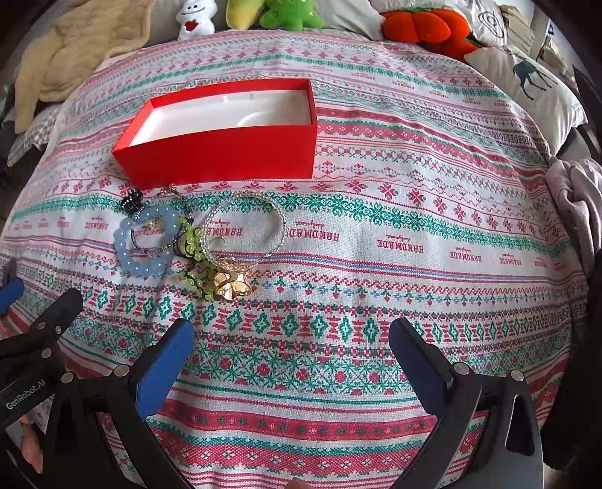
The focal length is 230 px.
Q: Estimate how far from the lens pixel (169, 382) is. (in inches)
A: about 2.9 inches
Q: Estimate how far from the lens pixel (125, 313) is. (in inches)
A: about 5.3 inches
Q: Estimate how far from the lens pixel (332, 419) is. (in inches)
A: about 4.3 inches
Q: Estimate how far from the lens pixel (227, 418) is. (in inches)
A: about 4.1 inches
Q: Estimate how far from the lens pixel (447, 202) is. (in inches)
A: about 7.2 inches
